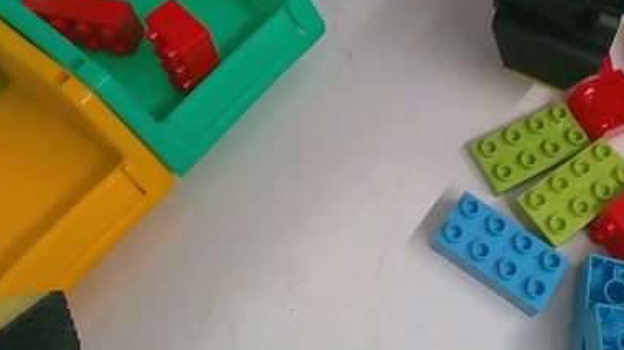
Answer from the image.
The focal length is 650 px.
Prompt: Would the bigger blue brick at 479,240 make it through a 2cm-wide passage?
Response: no

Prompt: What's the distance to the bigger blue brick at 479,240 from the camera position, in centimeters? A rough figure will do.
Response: 33

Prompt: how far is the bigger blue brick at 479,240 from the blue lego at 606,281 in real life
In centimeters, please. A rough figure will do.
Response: 7

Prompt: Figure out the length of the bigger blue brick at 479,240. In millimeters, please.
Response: 61

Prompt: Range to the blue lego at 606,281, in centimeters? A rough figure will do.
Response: 33

